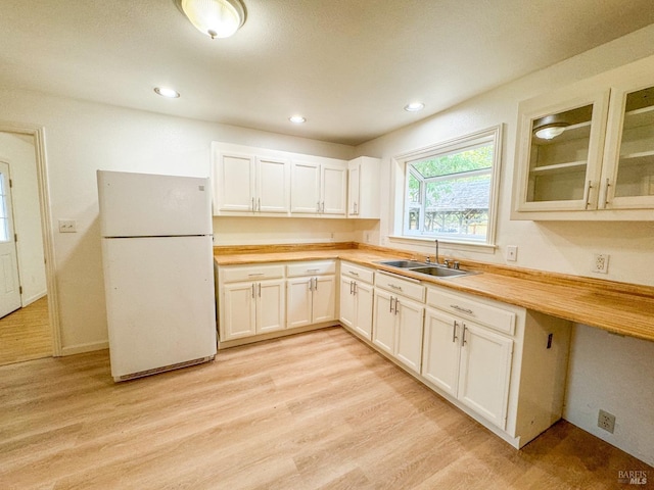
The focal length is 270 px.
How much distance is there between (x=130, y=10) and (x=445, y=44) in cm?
173

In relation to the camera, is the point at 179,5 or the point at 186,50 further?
the point at 186,50

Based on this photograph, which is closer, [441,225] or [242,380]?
[242,380]

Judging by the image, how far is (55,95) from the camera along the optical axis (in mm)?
2332

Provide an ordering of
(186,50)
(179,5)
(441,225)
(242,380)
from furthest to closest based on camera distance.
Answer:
(441,225) > (242,380) > (186,50) > (179,5)

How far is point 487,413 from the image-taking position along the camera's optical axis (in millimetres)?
1622

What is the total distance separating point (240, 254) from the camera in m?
3.13

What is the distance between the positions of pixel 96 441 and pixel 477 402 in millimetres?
2326

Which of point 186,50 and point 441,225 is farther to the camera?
point 441,225

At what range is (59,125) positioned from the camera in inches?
93.1

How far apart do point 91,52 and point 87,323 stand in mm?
2338

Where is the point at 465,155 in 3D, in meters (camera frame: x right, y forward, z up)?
(1.33, 2.56, 0.86)

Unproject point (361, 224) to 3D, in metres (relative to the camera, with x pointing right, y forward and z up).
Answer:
(0.48, 3.74, 0.29)

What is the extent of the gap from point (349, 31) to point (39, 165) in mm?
2821

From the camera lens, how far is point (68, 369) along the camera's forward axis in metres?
2.29

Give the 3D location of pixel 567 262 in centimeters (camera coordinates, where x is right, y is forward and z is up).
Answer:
(159, 175, -12)

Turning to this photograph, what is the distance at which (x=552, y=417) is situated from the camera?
1717 millimetres

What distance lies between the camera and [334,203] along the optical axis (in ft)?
11.3

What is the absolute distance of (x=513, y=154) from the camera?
2021 millimetres

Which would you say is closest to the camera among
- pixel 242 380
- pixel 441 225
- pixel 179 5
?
pixel 179 5

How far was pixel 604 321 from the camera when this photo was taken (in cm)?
117

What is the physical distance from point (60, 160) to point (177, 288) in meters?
1.60

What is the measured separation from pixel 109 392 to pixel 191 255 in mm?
1164
